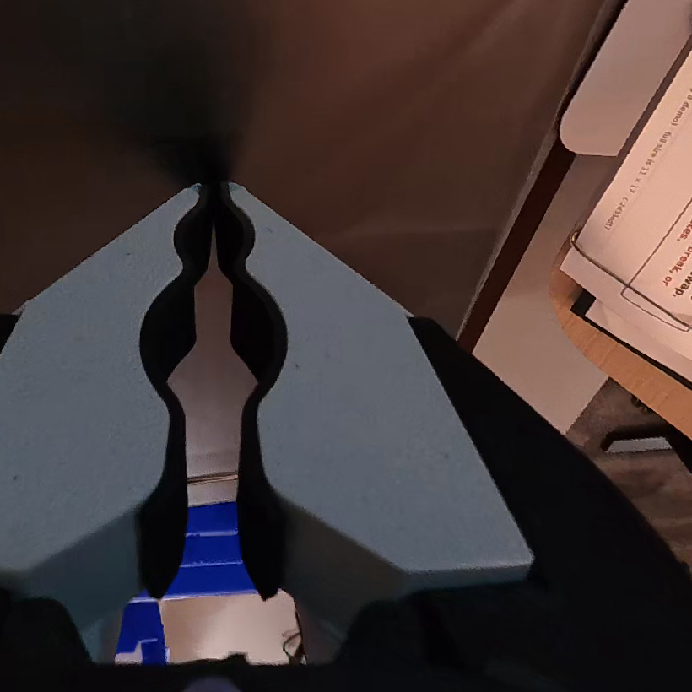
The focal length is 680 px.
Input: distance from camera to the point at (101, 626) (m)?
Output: 0.084 metres, roughly.
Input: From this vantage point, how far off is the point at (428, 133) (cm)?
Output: It's about 15.5 centimetres away.
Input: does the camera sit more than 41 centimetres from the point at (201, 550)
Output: Yes.
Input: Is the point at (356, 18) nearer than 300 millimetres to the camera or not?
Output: Yes.
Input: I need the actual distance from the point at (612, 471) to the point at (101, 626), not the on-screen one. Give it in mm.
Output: It's about 2866 millimetres.
